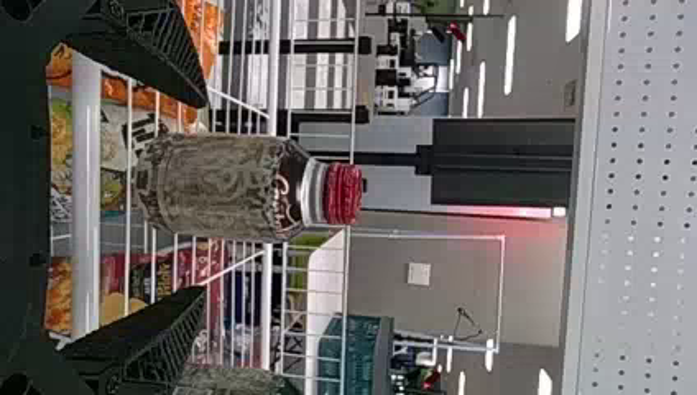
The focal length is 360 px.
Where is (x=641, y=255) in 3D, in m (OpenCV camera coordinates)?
(0.307, 0.063, 0.369)

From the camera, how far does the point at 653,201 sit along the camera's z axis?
1.194 feet

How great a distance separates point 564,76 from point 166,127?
171.06 inches

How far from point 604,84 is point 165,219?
16.67 inches

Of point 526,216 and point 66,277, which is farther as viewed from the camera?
point 526,216

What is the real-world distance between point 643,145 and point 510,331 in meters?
1.895

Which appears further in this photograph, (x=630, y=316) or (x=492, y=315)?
(x=492, y=315)

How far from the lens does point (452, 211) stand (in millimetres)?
2058

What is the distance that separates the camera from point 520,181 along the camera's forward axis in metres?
1.293

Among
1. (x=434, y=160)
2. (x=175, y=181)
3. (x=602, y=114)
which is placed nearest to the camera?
(x=175, y=181)

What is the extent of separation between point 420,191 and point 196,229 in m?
1.934

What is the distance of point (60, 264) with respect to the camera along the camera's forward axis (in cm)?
39.3

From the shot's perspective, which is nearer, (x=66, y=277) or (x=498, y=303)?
(x=66, y=277)

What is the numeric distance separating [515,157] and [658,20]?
945 millimetres

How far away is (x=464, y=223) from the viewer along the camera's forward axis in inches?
78.67

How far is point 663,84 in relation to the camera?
0.356 m

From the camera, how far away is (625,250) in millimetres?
371

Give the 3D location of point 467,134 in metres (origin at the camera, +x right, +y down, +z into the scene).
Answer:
(0.455, -0.237, 1.360)

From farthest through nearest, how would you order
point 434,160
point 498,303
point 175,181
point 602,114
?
point 498,303, point 434,160, point 602,114, point 175,181

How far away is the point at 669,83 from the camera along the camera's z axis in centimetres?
35.5

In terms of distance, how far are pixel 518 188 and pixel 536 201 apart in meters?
0.086

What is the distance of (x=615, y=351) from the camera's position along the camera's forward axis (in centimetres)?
37.5

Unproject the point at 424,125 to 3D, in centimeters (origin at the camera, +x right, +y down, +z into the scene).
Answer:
(44.5, -40.9, 208.0)
